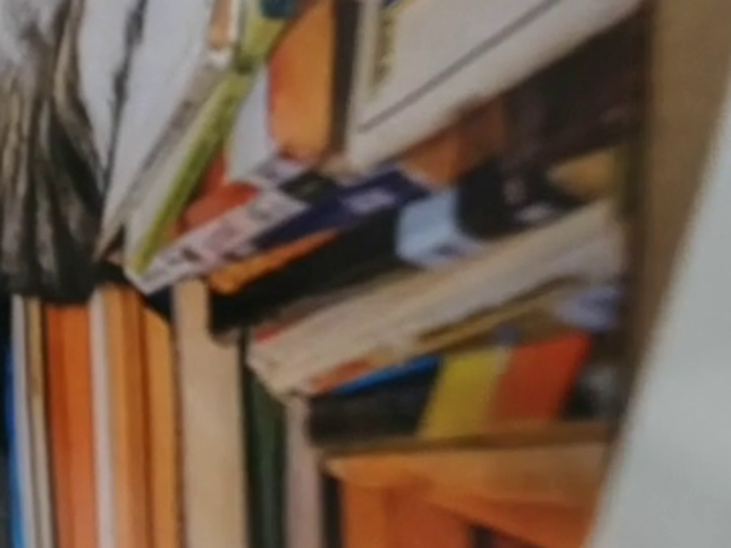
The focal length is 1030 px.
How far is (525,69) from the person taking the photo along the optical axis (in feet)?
0.360

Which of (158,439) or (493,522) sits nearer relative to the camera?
(493,522)

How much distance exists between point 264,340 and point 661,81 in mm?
78

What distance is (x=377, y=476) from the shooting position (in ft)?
0.438

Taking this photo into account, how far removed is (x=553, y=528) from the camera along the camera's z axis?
10.9 centimetres

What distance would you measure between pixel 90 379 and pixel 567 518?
125mm

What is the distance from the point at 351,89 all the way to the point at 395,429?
0.146 feet

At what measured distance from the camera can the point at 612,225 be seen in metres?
0.102

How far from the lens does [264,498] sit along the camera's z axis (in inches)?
6.14

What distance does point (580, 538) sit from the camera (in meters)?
0.106

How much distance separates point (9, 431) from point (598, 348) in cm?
18.6

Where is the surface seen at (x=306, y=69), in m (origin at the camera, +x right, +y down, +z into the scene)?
(-0.008, -0.028, 0.141)

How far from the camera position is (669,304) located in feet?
0.317

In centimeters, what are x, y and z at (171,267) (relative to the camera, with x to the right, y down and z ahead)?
(-3.3, -0.1, 17.6)

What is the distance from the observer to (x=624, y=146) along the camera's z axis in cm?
10.0

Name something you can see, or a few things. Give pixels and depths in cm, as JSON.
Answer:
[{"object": "books", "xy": [248, 399], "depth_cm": 15.9}]

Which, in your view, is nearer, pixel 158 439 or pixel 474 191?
pixel 474 191

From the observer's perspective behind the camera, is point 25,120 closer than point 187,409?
No
